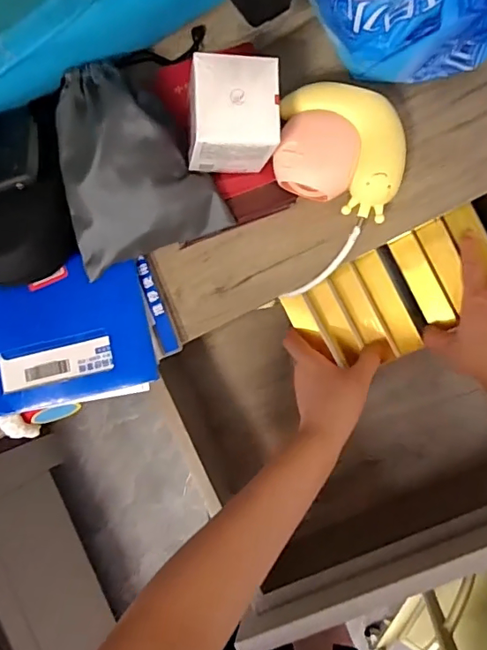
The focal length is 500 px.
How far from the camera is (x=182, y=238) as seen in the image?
1.514ft

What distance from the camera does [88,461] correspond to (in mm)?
1251

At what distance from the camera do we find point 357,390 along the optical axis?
0.46m

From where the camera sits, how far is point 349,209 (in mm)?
430

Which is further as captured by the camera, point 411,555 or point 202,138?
point 411,555

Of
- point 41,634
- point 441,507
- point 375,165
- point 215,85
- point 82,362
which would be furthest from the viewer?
point 41,634

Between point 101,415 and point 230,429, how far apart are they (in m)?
0.72

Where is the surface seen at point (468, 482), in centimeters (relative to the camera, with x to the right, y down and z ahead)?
(26.5, 18.6, 58.5)

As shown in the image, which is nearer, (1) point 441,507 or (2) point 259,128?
(2) point 259,128

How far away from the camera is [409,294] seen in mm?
489

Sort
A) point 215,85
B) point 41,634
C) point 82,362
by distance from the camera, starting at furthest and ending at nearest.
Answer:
point 41,634 → point 82,362 → point 215,85

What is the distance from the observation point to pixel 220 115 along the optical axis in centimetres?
37.6

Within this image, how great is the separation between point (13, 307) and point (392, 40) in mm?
407

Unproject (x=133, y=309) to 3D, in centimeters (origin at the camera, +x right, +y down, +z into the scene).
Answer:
(-10.6, -1.5, 47.8)

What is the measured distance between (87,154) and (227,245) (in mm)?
144

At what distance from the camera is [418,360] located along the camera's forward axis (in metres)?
0.60

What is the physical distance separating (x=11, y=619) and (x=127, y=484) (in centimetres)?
36.9

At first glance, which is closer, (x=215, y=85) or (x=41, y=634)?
(x=215, y=85)

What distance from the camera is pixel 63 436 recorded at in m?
1.24

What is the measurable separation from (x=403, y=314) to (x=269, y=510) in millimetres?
222

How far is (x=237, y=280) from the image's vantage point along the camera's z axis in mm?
475

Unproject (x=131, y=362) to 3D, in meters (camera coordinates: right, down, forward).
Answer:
(-0.106, 0.035, 0.469)

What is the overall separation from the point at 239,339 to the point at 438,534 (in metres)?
0.31
